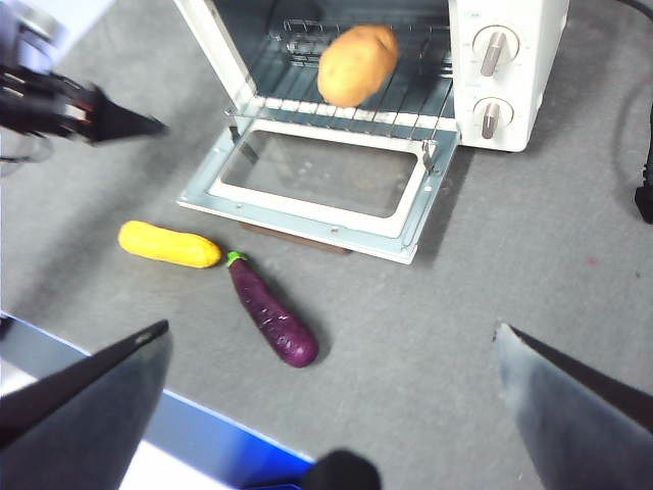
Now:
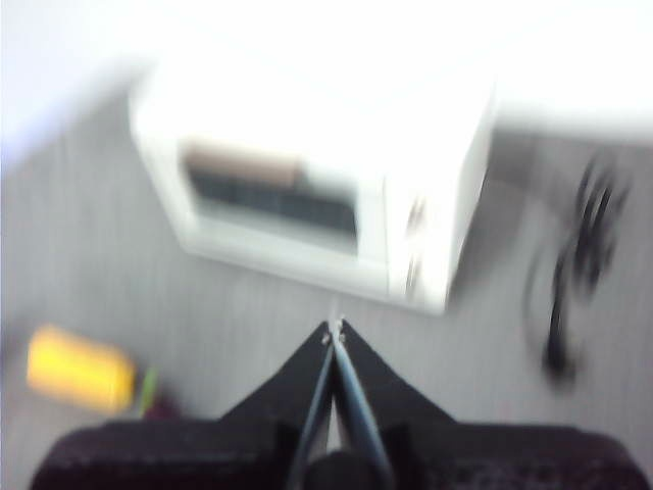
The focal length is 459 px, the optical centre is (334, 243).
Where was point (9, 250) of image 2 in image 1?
[82, 151]
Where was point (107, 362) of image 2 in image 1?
[190, 243]
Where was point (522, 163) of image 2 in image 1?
out of view
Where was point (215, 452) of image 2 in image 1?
on the gripper
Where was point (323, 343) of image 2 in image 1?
on the gripper
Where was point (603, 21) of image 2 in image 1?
out of view
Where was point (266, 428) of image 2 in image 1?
on the gripper
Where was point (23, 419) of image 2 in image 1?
[126, 298]
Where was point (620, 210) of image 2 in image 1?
out of view
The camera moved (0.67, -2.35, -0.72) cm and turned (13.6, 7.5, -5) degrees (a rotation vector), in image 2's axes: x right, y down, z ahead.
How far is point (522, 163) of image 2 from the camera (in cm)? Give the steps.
Same point in image 1: out of view, so can't triangulate
Depth by eye ≈ 69.5 cm
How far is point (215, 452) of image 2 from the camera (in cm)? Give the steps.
Same point in image 1: it moves with the camera, so can't triangulate
Depth by eye ≈ 5.3 cm
